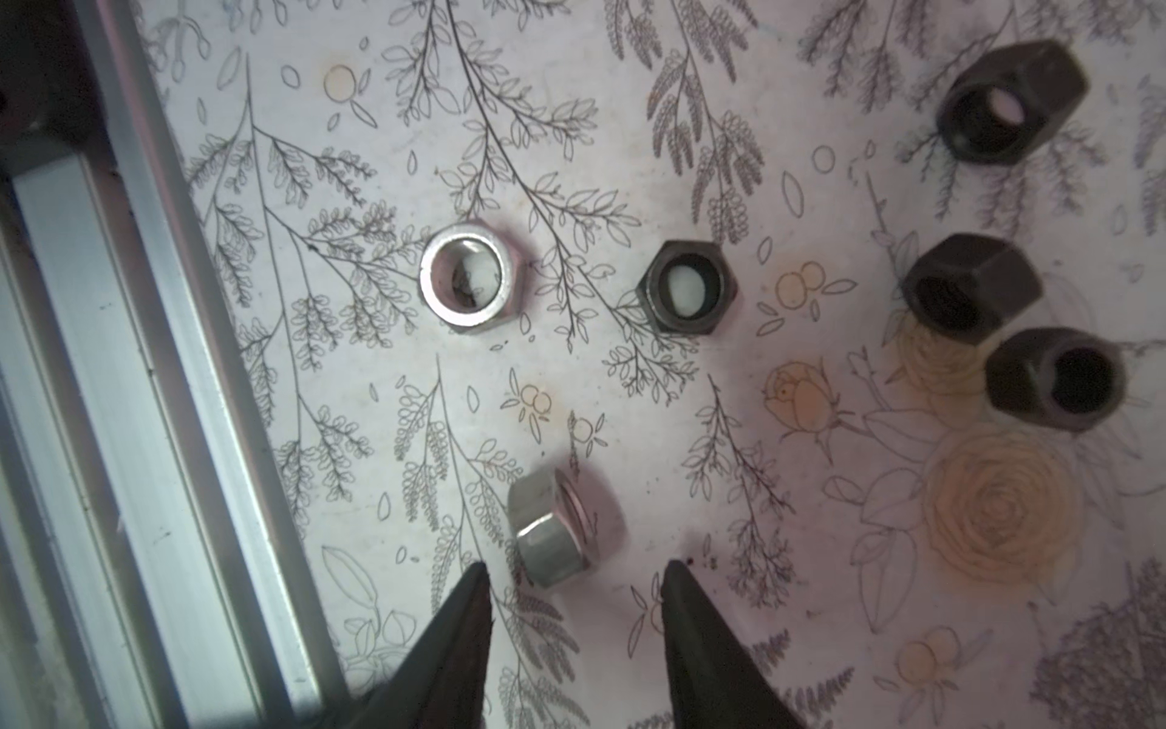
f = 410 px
To grasp the silver nut near 467,239, the gripper must open about 2.5 centimetres.
Side to side, the width of the black metal hex nut near 682,254 is about 2.0 centimetres.
